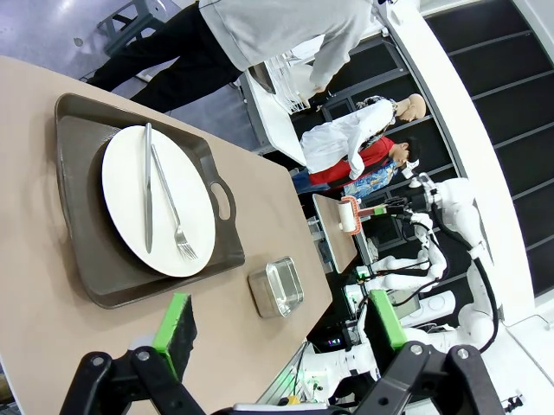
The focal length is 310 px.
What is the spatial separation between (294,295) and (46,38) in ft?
5.50

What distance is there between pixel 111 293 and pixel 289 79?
1.79 meters

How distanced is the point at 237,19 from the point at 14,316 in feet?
3.48

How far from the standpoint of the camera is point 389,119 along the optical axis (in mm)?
1793

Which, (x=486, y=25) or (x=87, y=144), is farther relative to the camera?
(x=486, y=25)

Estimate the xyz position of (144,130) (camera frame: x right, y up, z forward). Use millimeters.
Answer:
(-218, 136, 483)

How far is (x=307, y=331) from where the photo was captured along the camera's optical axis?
87.7 cm

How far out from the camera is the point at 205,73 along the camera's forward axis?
1075 mm

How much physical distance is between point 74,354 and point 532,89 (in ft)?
17.31

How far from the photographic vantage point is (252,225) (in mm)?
801

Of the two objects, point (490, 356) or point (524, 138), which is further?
point (524, 138)

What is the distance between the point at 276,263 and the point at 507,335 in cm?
423.3

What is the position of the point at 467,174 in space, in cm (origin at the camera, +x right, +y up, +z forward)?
(257.1, 51.1, 366.1)

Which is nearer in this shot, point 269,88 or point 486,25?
point 269,88

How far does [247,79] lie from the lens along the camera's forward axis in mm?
1344

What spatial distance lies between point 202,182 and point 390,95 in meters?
4.38

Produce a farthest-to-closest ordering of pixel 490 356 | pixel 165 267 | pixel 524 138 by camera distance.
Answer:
pixel 524 138, pixel 490 356, pixel 165 267

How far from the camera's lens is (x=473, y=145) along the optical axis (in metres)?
3.61

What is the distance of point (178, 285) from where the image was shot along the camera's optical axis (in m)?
0.44

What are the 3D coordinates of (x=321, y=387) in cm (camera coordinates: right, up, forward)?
(16.9, -65.2, 103.7)

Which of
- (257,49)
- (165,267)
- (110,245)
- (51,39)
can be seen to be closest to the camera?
(110,245)

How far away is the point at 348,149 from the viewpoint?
1889 mm

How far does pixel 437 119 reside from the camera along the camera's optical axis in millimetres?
3865
